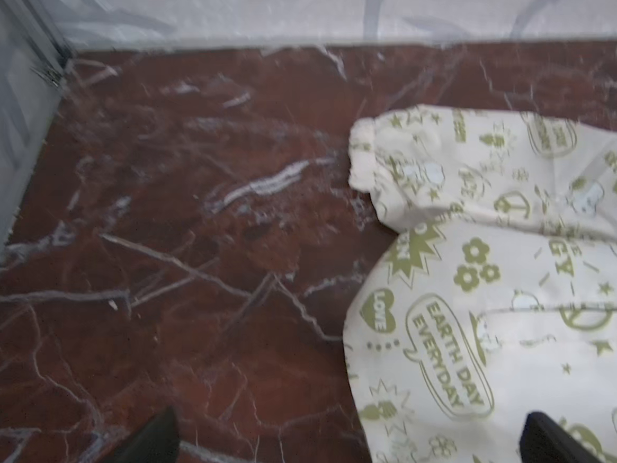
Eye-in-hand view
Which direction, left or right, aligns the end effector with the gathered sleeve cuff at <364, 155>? right
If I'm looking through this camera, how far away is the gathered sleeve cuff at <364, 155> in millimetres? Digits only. 325
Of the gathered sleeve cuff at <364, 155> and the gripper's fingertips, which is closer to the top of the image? the gathered sleeve cuff at <364, 155>
